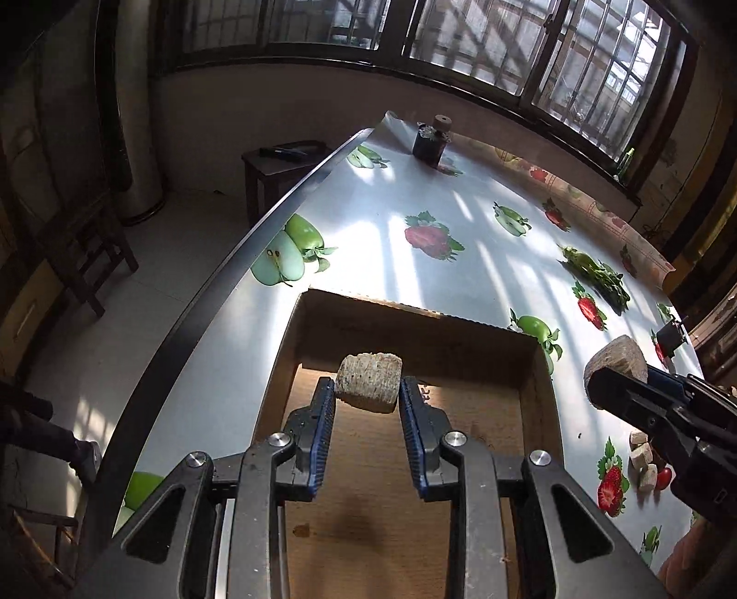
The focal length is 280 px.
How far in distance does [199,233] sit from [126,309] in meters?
0.562

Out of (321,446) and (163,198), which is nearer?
(321,446)

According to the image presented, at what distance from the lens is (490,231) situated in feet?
1.203

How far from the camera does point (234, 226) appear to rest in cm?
134.2

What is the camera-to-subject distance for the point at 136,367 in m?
0.807

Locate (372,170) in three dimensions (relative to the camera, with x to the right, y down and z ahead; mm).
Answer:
(8, -215, 397)

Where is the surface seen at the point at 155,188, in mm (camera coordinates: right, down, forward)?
(-1275, -734, 1226)

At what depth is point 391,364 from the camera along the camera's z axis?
0.117 m

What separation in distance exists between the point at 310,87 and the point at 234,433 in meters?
1.298

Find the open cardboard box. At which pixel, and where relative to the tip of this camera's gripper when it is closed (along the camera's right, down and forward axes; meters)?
(537,383), offset (0.141, 0.026, 0.069)

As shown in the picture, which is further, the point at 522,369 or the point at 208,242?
the point at 208,242

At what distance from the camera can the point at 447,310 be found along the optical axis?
0.263 metres

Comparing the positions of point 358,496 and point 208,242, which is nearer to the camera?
point 358,496

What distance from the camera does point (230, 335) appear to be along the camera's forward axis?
182 mm

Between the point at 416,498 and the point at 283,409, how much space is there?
0.108m

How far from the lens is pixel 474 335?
0.712ft

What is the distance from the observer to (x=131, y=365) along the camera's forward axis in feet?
2.638

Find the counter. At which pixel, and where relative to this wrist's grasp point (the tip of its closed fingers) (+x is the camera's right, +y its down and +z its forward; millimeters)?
(461,277), offset (102, -71, 163)

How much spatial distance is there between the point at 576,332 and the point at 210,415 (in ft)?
1.267
